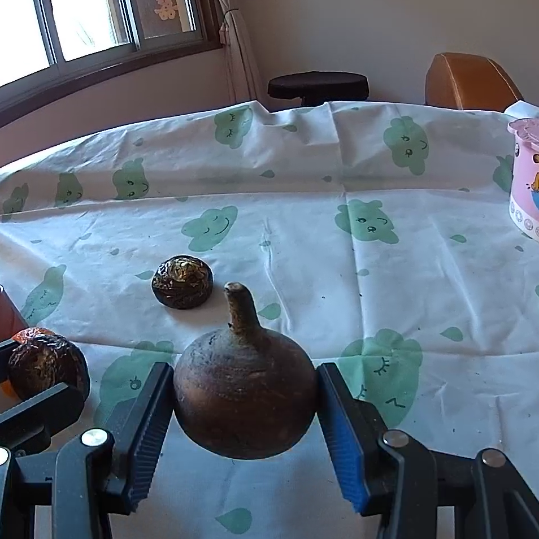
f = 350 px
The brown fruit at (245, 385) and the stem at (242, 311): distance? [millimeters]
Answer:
22 millimeters.
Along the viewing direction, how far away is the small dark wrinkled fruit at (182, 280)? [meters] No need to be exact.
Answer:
0.20 meters.
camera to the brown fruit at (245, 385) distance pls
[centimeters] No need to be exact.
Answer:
9 centimeters.
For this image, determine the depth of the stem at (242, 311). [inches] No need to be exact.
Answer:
4 inches.
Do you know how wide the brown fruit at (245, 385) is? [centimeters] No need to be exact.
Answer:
4 centimeters.
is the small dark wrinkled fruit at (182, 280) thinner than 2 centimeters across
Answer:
No.
